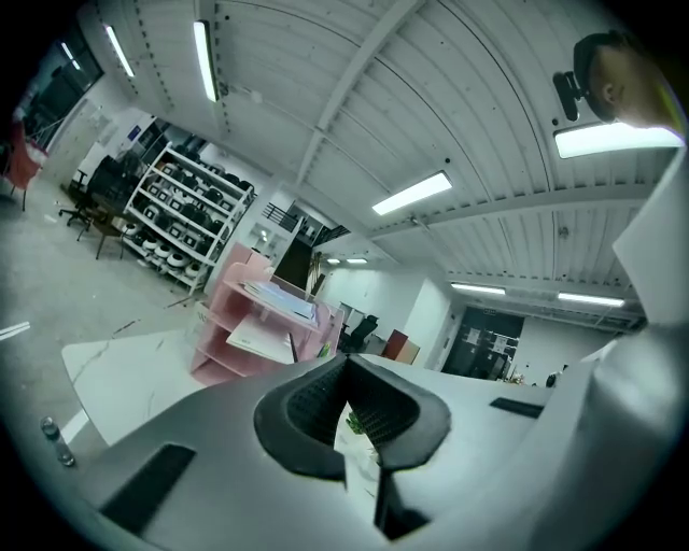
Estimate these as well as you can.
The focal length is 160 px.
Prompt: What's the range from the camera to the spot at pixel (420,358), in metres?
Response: 3.6

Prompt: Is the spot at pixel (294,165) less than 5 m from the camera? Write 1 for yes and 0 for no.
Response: 1

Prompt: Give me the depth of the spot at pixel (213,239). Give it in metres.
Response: 2.2

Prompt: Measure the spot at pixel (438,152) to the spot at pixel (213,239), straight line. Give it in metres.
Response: 3.4

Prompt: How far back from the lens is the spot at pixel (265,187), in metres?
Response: 2.8

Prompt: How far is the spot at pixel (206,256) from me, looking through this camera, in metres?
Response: 2.0

